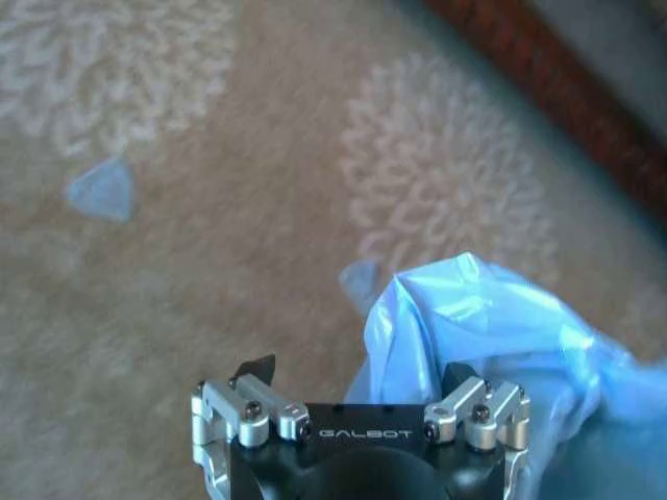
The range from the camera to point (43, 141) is 34.0 cm.
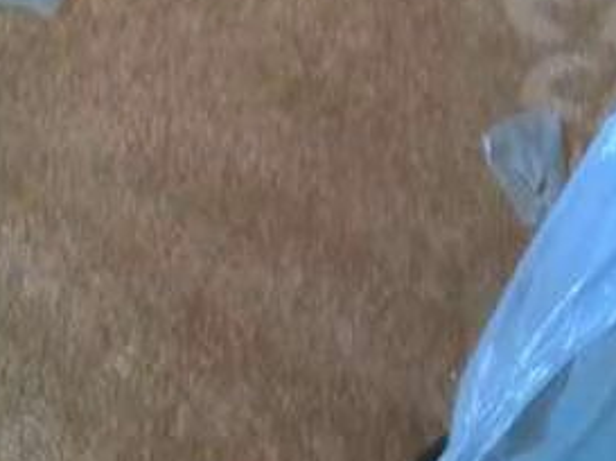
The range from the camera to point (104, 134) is 40.0 cm.
